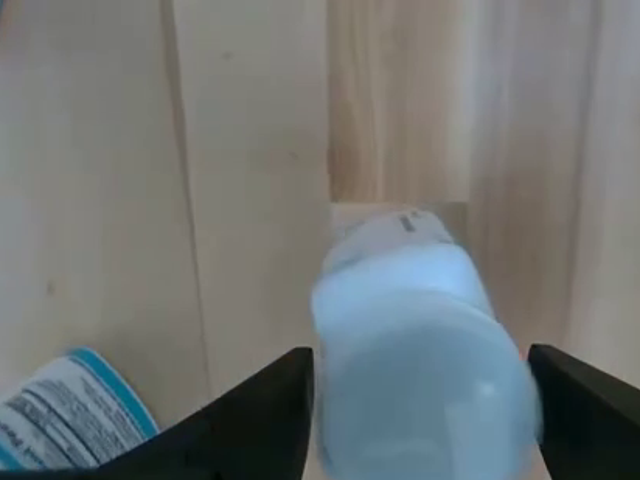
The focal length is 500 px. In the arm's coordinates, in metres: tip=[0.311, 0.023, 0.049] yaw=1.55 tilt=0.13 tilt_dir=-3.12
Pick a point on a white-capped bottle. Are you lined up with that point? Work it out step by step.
White-capped bottle: pixel (415, 373)
Where the gripper would land: (422, 369)
Offset right in the picture ~ -0.003 m
Offset up in the picture ~ 0.008 m
Picture right, in the arm's axes = (cos(yaw), sin(yaw)) = (cos(1.55), sin(1.55)) = (0.021, 1.000)
Picture up, in the arm's axes = (-sin(yaw), cos(yaw)) = (-1.000, 0.021)
Move = offset right * picture right + offset up * picture up = -0.003 * (0.021, 1.000) + 0.008 * (-1.000, 0.021) = (-0.008, -0.003) m
Target = tip + move = (0.311, 0.023) + (-0.008, -0.003) = (0.303, 0.020) m
Distance to move = sqrt((-0.008)**2 + (-0.003)**2) = 0.009 m
Lined up (within 0.02 m)? 0.009 < 0.02, so yes
